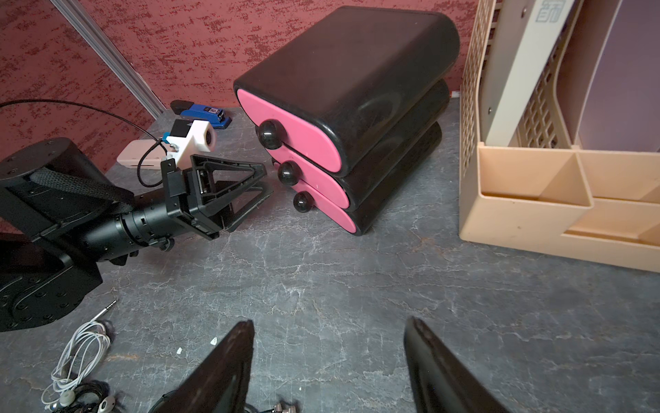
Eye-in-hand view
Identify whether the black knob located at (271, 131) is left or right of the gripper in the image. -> left
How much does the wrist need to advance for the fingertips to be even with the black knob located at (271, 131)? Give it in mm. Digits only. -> 183
